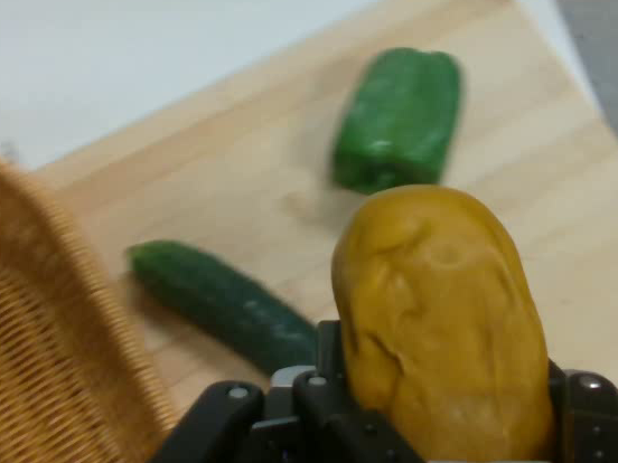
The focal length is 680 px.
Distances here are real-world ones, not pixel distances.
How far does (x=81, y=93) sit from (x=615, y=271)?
35.2 centimetres

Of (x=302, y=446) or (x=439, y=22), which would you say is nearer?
(x=302, y=446)

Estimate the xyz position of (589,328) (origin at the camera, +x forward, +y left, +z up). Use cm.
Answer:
(38.7, -15.9, -5.5)

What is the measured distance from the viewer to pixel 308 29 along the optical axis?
46.0 centimetres

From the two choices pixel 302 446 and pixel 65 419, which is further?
pixel 65 419

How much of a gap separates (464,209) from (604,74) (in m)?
1.285

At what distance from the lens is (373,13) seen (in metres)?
0.461

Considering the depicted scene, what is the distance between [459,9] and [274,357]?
266 millimetres

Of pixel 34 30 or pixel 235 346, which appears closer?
pixel 235 346

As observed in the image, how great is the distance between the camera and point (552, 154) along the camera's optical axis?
42.3 cm

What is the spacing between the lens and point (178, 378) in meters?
0.390

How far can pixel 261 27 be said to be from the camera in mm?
463

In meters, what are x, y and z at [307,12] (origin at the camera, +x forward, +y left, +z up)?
(0.464, 0.001, 0.150)

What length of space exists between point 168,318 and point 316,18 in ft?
0.735

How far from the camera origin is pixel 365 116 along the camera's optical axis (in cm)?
37.8

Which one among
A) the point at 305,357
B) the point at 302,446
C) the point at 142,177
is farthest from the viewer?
the point at 142,177

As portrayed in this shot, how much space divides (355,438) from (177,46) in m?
0.400

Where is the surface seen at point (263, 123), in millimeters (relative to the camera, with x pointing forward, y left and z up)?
(439, 29, 70)

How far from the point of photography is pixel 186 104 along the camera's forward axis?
446 millimetres

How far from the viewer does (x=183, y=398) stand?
385 millimetres

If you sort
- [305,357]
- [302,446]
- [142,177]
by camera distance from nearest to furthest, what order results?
[302,446] → [305,357] → [142,177]

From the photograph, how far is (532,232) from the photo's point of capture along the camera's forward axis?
16.05 inches

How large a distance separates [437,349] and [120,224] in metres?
0.323
